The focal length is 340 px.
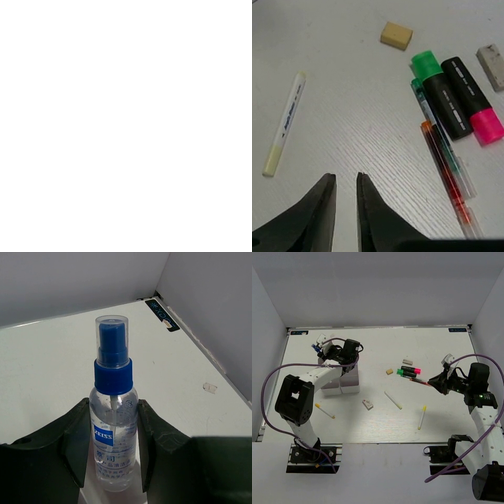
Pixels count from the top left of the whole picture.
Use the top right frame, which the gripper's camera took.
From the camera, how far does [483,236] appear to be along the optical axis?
12.70 inches

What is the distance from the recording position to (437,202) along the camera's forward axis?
1.096 ft

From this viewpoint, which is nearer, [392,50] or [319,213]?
[319,213]

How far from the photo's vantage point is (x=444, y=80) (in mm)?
372

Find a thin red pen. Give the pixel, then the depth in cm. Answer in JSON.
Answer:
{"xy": [446, 178], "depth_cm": 33.9}

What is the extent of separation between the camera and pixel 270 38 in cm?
40.6

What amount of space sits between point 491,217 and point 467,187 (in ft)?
0.121

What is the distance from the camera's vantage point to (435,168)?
1.143 ft

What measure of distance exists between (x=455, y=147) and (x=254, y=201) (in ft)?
0.702

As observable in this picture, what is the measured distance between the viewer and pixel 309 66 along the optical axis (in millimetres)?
392

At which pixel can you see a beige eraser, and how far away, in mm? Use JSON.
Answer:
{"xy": [396, 33], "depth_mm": 398}

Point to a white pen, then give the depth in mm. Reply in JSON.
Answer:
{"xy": [285, 125], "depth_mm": 354}

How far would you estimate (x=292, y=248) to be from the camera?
68 millimetres

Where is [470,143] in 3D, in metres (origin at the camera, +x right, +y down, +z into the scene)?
(0.098, 0.019, 0.360)

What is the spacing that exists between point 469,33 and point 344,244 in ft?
0.933

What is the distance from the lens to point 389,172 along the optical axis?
34.4 cm

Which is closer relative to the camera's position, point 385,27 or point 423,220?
point 423,220

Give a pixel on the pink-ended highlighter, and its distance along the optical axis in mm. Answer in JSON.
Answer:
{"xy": [488, 125], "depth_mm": 351}

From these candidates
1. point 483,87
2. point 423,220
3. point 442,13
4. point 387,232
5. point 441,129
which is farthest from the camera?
point 442,13

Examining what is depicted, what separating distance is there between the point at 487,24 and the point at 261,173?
12.48 inches

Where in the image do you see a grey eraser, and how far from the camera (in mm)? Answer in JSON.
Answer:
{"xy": [495, 67], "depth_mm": 385}

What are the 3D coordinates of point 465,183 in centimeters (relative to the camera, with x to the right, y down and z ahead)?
(8.7, 5.7, 33.6)

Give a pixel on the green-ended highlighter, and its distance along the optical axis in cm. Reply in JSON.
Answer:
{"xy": [427, 64], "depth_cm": 37.8}
